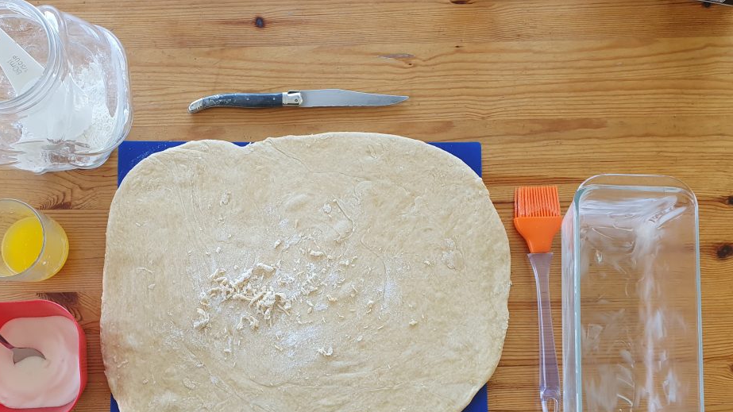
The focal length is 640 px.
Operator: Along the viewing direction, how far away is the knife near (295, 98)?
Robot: It's about 0.650 meters away.
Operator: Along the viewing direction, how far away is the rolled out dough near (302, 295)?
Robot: It's about 0.621 meters away.
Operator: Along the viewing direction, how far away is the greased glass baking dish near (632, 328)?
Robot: It's about 0.641 meters away.
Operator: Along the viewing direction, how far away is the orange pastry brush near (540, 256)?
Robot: It's about 0.639 meters away.
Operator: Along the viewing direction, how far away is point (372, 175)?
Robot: It's about 0.632 meters away.
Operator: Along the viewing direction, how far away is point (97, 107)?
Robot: It's about 0.607 meters away.
